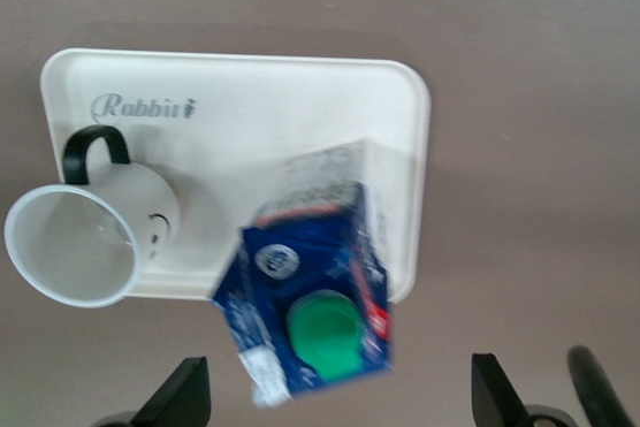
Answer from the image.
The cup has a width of eight centimetres.
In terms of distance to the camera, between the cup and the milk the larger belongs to the cup.
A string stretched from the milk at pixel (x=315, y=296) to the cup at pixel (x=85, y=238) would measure twenty-six centimetres.
